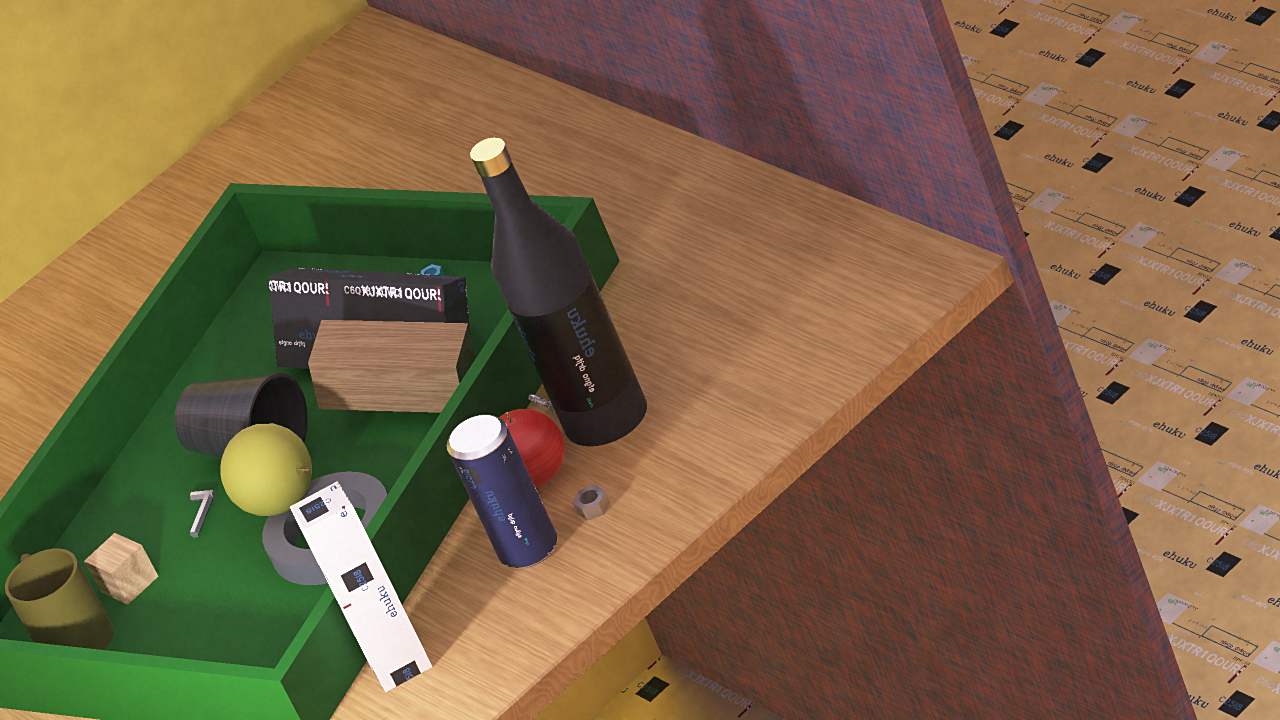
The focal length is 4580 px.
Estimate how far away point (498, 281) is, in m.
3.831
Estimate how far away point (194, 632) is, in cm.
390.4
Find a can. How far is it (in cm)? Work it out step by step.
Position in the image: (502, 491)
Edge pixels: (468, 419), (536, 564)
Span in the image = sqrt((536 - 468)^2 + (564 - 419)^2) = 160 px
Actual span ≈ 14.1 cm
Depth = focal length * actual span / span in the image = 4580 * 14.1 / 160 = 403.6 cm
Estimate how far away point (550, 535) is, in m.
3.823
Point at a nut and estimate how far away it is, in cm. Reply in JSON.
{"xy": [591, 502], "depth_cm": 386.6}
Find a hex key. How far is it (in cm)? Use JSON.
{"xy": [202, 510], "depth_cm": 401.8}
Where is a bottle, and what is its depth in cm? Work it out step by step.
Position in the image: (558, 309)
Edge pixels: (509, 308), (590, 272)
Span in the image = sqrt((590 - 509)^2 + (308 - 272)^2) = 89 px
Actual span ≈ 7.5 cm
Depth = focal length * actual span / span in the image = 4580 * 7.5 / 89 = 386.0 cm
